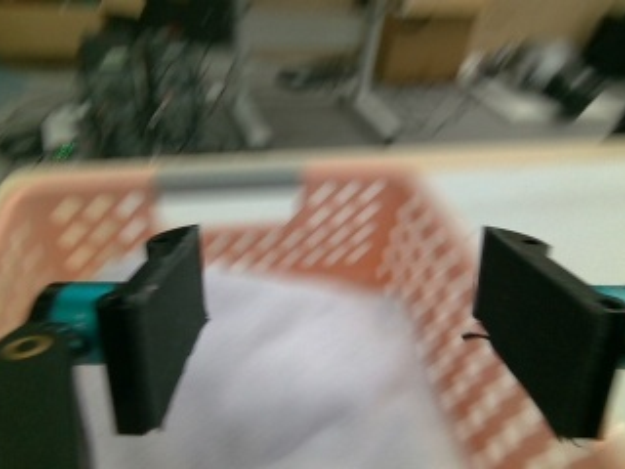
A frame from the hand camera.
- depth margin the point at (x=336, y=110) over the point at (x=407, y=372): 174.4 cm
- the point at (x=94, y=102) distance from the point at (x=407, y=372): 149.1 cm
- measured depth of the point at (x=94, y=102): 139.3 cm
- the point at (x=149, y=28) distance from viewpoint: 137.9 cm
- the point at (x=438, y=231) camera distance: 23.7 cm
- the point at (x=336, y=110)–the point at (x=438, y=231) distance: 184.2 cm
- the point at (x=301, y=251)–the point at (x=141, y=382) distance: 21.0 cm
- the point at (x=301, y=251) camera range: 27.7 cm
